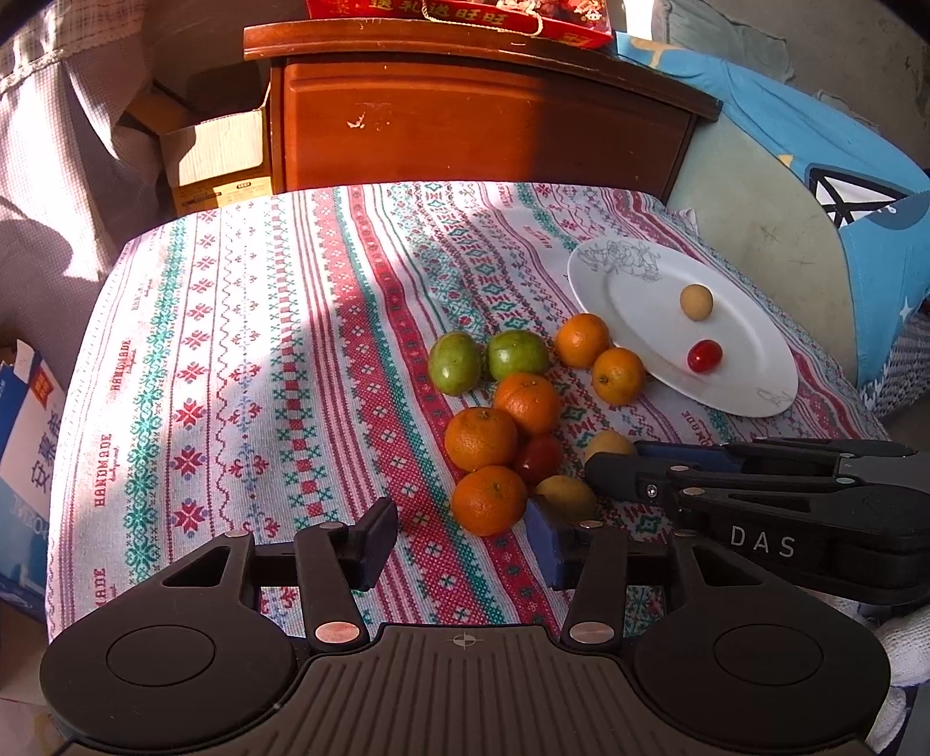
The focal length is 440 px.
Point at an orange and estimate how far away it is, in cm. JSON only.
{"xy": [489, 499], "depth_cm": 16.2}
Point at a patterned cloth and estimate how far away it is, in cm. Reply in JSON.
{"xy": [250, 384], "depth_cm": 20.4}
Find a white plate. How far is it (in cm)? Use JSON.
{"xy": [631, 282], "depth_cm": 32.3}
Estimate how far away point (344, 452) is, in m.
0.19
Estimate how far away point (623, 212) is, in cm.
42.8
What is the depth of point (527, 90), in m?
0.32
